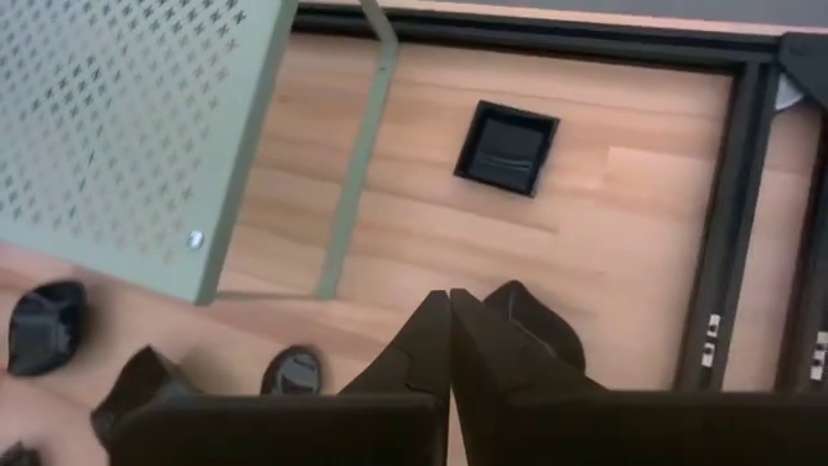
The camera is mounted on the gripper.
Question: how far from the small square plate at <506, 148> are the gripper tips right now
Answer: Roughly 0.235 meters.

